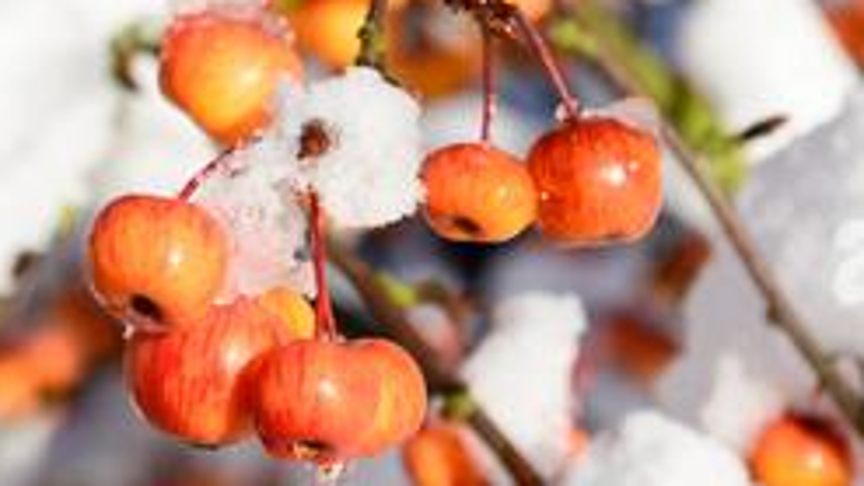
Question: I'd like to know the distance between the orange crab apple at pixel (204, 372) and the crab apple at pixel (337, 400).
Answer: The distance is about 2.3cm.

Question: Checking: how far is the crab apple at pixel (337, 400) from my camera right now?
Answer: Depth: 41.7cm.

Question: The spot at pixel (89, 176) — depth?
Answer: I'd estimate 63.6cm.

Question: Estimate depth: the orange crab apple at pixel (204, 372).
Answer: I'd estimate 42.9cm.

